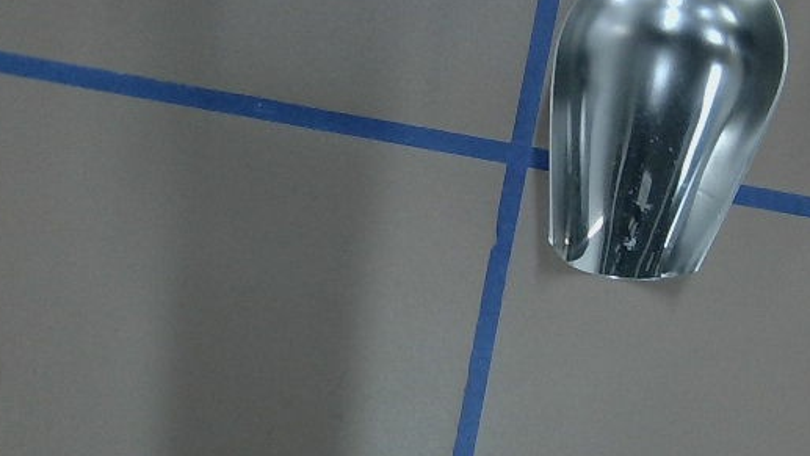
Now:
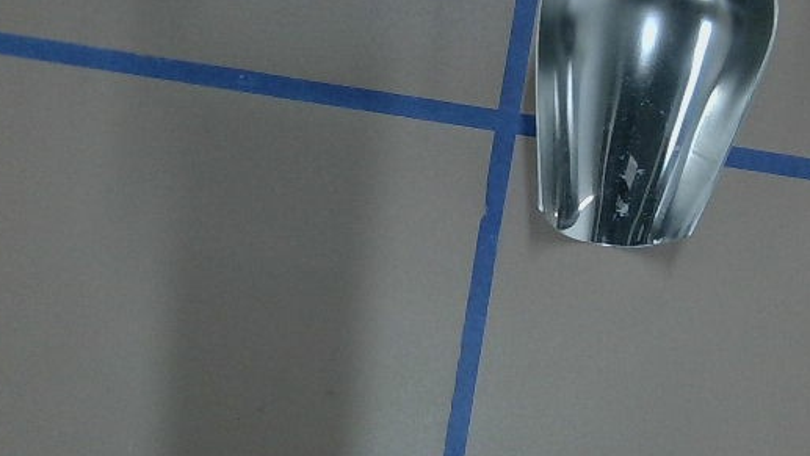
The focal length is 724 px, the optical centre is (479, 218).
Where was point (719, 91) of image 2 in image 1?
[728, 132]
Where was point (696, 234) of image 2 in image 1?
[702, 268]
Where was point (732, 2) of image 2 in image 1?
[743, 47]
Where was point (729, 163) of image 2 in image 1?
[736, 201]
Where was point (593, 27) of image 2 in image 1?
[606, 65]
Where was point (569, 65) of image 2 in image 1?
[583, 100]
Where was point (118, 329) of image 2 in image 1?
[130, 350]
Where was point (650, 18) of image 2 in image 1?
[663, 59]
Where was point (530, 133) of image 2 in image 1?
[542, 167]
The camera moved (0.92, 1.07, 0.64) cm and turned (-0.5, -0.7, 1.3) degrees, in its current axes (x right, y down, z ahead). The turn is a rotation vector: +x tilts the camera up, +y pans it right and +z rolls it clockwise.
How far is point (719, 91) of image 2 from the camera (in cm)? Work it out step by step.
In image 1: (728, 132)
Lens distortion: small
Without the rotation = (728, 132) rotated by (0.5, 0.7, -1.3) degrees = (736, 119)
Shift in y = 119 − 91 = 28 px
Pixels from centre = 119 − 218 = -99 px
Depth = (focal length × move down − pixels from centre × move ahead) / shift = (724 × 1.07 − (-99) × 0.64) / 28 = (774.68 − (-63.36)) / 28 = 838.04 / 28 = 29.9 cm
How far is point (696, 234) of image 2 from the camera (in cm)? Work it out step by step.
In image 1: (702, 268)
Lens distortion: small
Without the rotation = (702, 268) rotated by (0.5, 0.7, -1.3) degrees = (713, 257)
Shift in y = 257 − 234 = 23 px
Pixels from centre = 257 − 218 = 39 px
Depth = (focal length × move down − pixels from centre × move ahead) / shift = (724 × 1.07 − 39 × 0.64) / 23 = (774.68 − 24.96) / 23 = 749.72 / 23 = 32.6 cm
